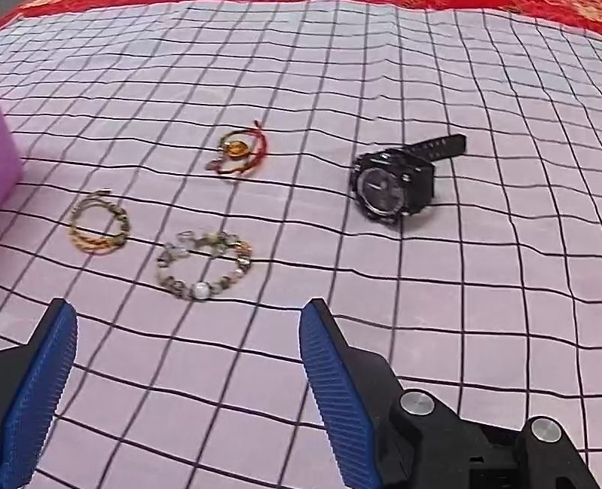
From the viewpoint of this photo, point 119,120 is 0.453 m away.
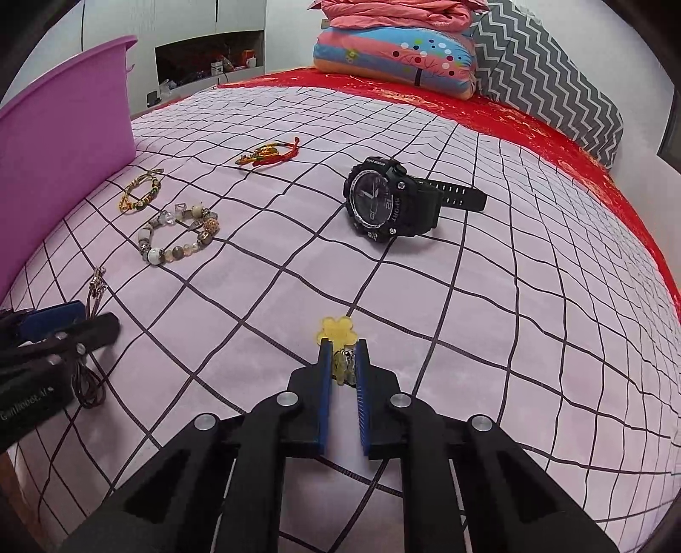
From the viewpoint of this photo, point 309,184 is 0.200 m away.
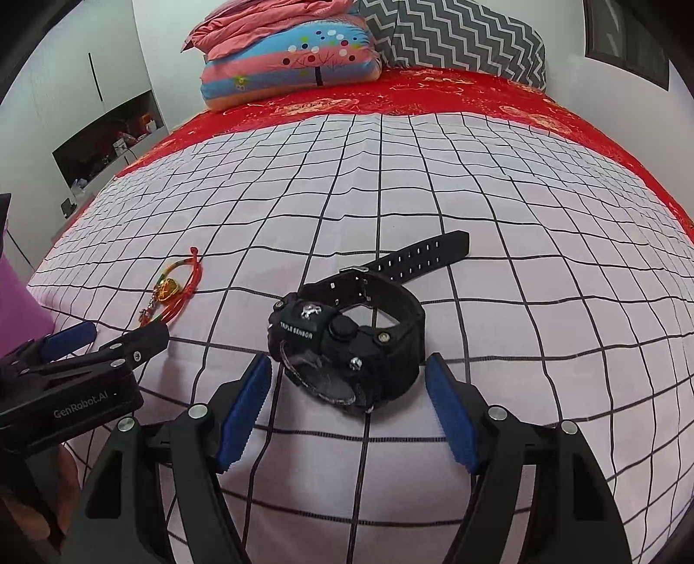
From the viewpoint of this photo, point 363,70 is 0.625 m away.
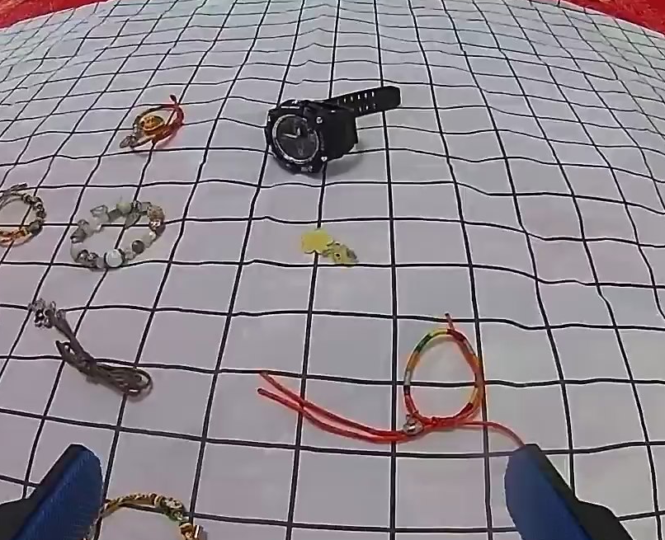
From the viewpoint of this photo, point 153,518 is 0.206 m away.
